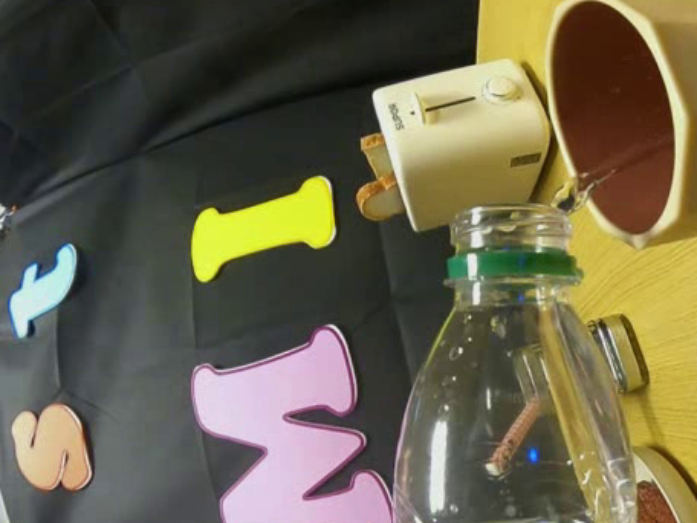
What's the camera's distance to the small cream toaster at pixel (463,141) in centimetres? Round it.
44
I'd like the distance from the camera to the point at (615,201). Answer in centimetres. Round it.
15
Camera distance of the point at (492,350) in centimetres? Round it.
10
